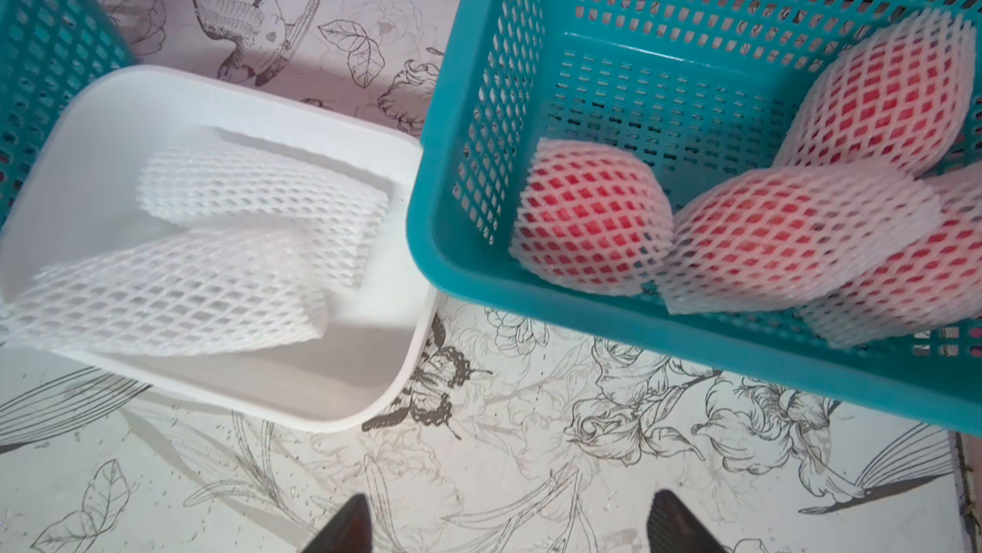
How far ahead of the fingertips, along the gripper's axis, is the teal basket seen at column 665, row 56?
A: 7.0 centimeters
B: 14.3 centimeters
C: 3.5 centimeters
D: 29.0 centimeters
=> D
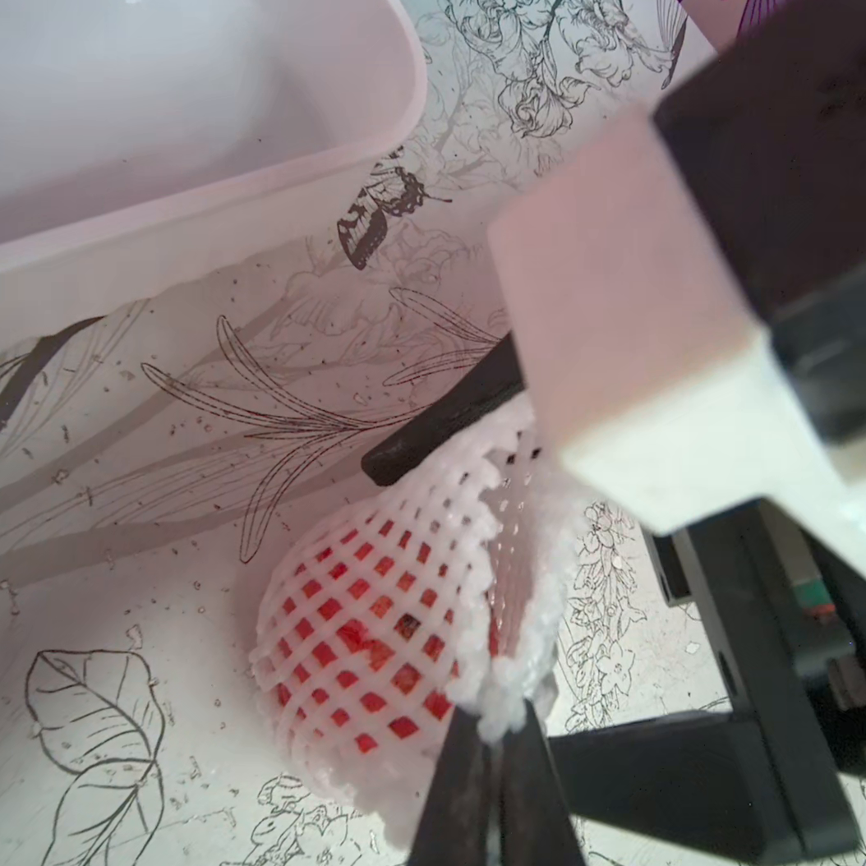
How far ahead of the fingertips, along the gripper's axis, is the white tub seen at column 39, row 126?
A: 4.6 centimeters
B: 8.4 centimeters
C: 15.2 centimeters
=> C
